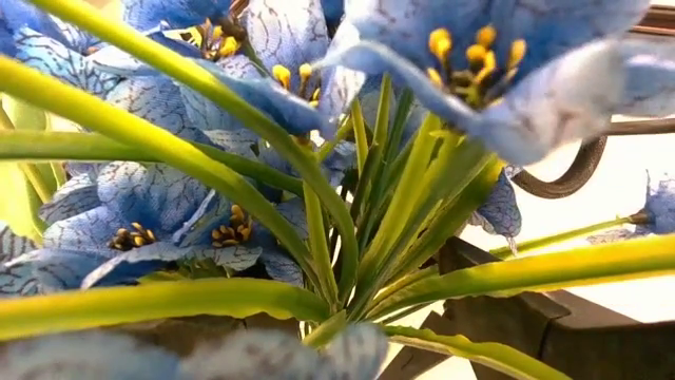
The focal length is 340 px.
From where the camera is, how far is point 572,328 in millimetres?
56

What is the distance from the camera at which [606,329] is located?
0.048 m

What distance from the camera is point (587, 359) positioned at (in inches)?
1.97

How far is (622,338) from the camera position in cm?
4.5

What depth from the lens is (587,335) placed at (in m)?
0.051
